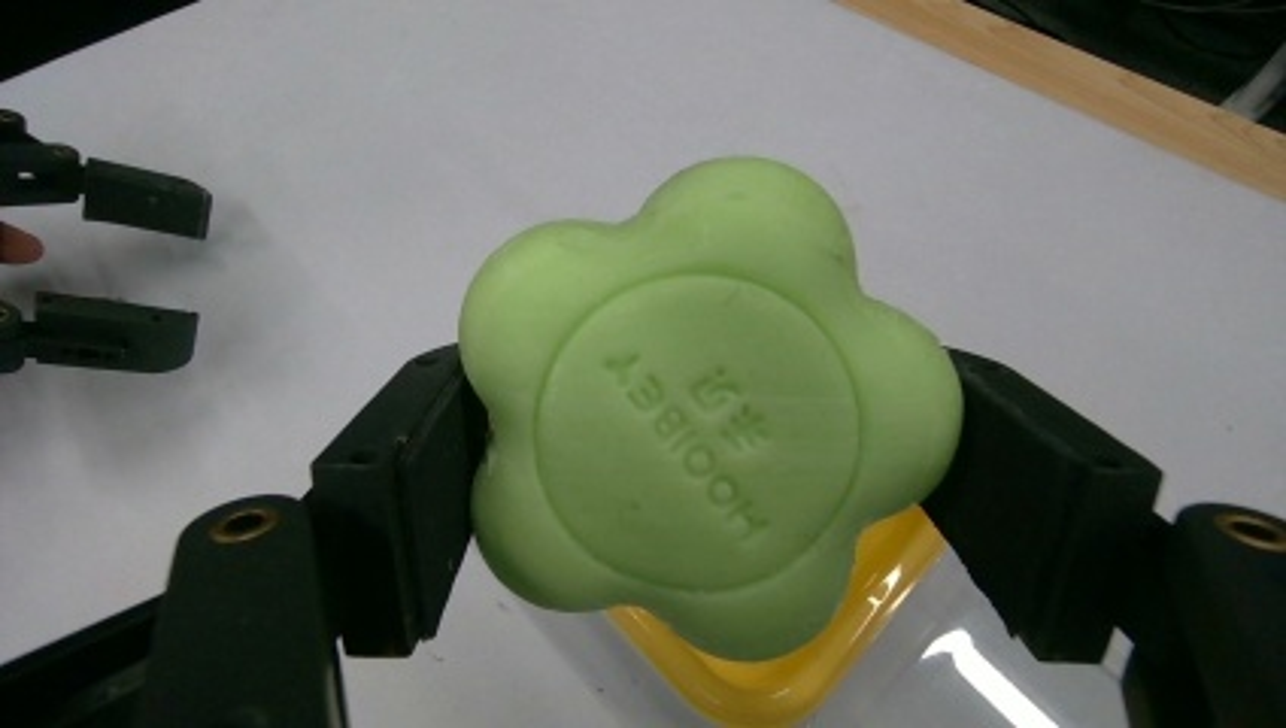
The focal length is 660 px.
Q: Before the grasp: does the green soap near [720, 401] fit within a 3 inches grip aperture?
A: Yep
